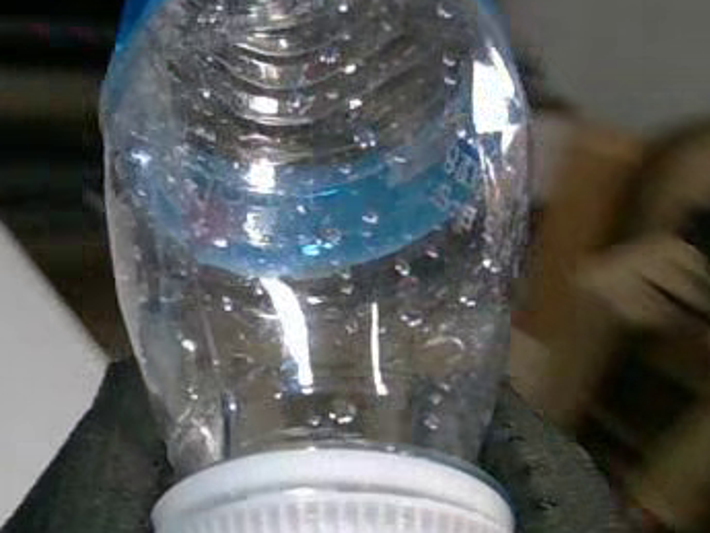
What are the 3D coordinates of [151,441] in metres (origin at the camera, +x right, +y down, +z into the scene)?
(-0.019, 0.016, 0.073)

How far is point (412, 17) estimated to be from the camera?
9.2 centimetres

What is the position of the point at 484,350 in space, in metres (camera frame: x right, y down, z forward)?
(0.012, 0.008, 0.080)

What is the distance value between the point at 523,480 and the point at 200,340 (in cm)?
3.1

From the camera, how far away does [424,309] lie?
7.7cm

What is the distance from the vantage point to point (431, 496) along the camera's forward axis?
0.06 m

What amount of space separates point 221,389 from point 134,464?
10 mm

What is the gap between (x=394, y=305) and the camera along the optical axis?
76mm

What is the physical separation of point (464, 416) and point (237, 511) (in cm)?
2.4

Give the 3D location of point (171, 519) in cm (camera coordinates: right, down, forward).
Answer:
(-1.5, 2.0, 6.3)

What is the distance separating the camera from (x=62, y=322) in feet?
1.29

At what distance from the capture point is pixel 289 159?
0.277 ft

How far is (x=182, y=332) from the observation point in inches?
2.94

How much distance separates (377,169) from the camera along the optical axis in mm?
84

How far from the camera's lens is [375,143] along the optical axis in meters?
0.09

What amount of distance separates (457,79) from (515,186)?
1.3 cm

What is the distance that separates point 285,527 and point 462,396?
2.3 centimetres
